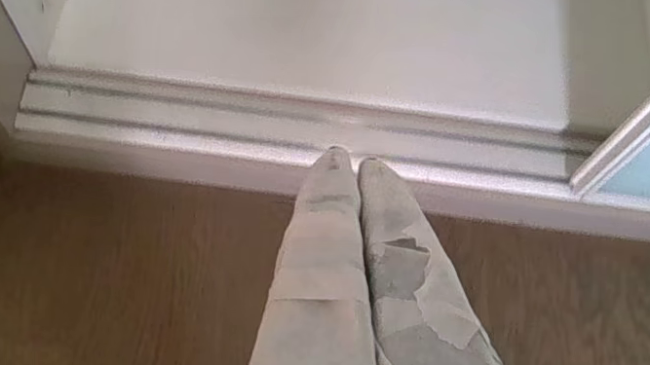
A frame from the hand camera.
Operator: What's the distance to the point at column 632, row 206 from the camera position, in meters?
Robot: 0.727 metres
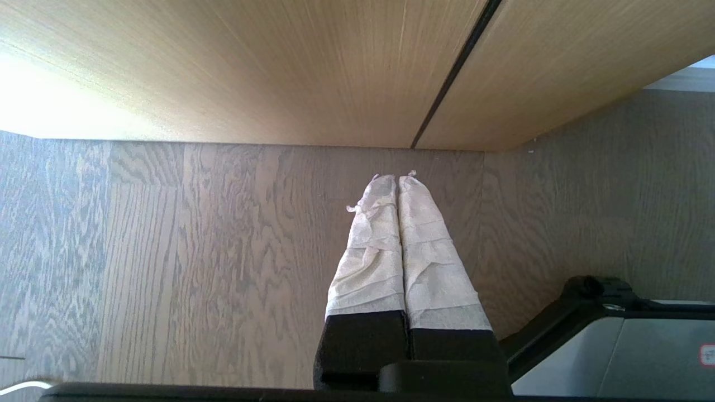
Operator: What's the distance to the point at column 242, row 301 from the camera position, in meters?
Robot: 0.620 metres
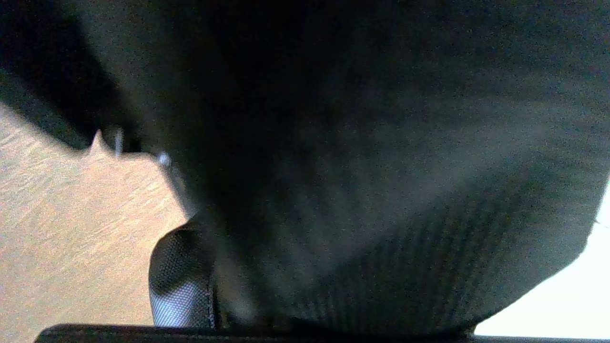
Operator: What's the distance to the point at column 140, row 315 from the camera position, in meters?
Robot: 0.820 metres
